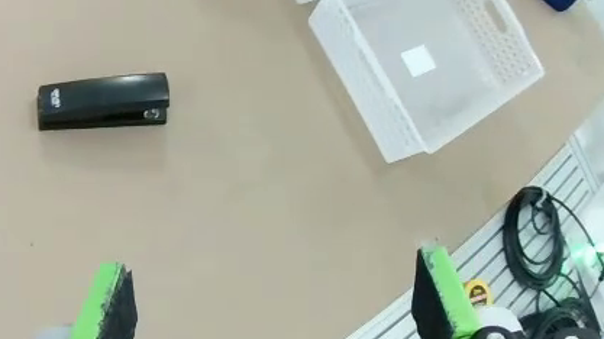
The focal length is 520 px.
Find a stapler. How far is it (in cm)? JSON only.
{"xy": [103, 103], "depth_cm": 43.1}
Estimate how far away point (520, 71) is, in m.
0.67
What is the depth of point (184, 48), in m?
0.53
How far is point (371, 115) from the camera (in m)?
0.57
